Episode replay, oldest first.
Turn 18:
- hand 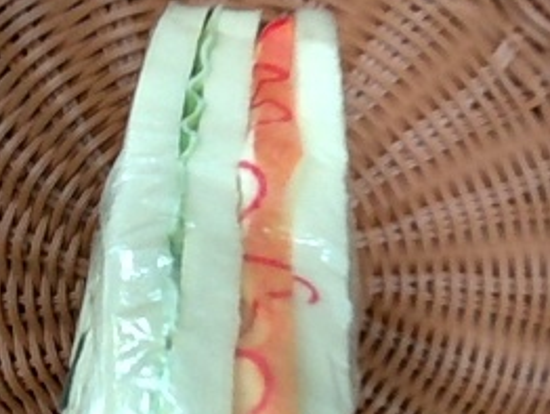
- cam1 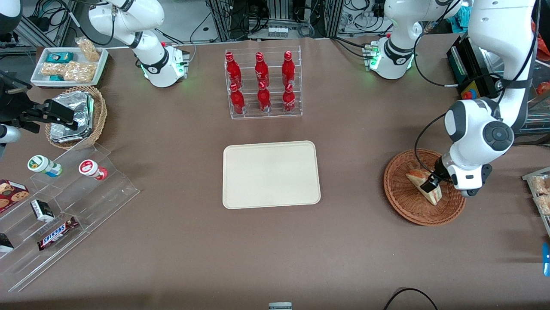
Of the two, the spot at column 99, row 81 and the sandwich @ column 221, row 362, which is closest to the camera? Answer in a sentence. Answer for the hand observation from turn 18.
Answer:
Between the spot at column 99, row 81 and the sandwich @ column 221, row 362, the one closer to the camera is the sandwich @ column 221, row 362.
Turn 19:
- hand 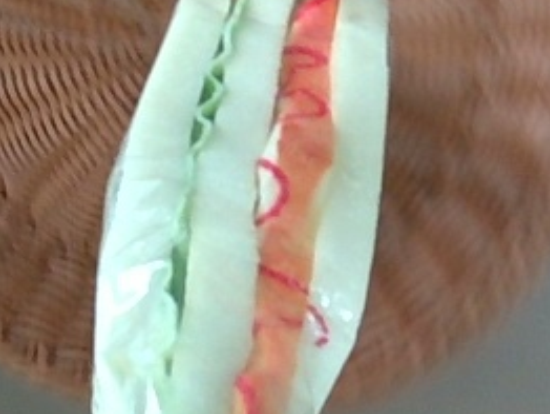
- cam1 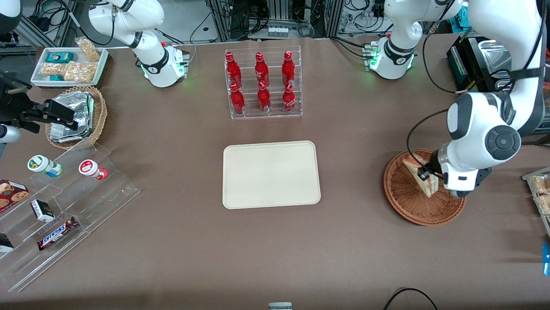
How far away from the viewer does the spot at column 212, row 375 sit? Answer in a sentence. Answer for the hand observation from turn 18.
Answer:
The z-distance from the camera to the spot at column 212, row 375 is 14.8 cm.
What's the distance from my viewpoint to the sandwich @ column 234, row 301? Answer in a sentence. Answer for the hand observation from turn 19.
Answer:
The depth at the sandwich @ column 234, row 301 is 13.1 cm.
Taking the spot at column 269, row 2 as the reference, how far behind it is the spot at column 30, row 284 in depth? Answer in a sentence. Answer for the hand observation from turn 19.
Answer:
Compared with the spot at column 269, row 2, the spot at column 30, row 284 is farther from the lens by 16.6 cm.
